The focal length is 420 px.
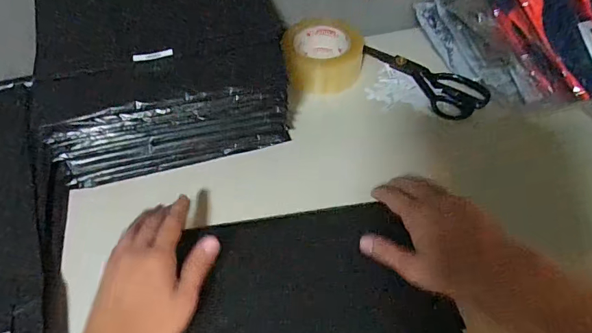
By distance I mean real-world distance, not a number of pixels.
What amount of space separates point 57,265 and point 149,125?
182mm

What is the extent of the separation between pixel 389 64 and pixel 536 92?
20.3 centimetres

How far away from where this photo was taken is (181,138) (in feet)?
1.661

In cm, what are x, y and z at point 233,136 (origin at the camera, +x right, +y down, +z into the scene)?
(-7.9, -3.8, 52.6)

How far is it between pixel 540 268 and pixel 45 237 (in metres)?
0.510

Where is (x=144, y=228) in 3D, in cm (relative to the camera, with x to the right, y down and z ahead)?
(-14.9, 6.1, 40.9)

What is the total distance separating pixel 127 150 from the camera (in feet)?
1.641

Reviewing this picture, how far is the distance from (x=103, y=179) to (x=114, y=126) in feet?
0.256

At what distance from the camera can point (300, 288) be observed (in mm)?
408

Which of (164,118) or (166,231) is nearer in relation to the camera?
(166,231)

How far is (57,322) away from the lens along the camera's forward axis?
0.400 meters

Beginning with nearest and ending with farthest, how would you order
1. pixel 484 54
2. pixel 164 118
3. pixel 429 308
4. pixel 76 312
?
pixel 429 308, pixel 76 312, pixel 164 118, pixel 484 54

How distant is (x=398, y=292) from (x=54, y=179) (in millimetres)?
417

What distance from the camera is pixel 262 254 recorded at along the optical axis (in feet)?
1.428

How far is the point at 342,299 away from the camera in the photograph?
0.397 meters

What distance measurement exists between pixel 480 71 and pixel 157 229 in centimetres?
47.5

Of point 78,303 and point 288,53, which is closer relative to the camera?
point 78,303

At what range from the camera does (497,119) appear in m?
0.549

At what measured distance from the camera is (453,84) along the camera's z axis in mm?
584

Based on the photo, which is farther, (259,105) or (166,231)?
(259,105)

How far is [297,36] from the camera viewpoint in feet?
2.073

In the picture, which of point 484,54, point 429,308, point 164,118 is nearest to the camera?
point 429,308

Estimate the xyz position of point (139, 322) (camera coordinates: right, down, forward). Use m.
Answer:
(-0.131, 0.131, 0.348)
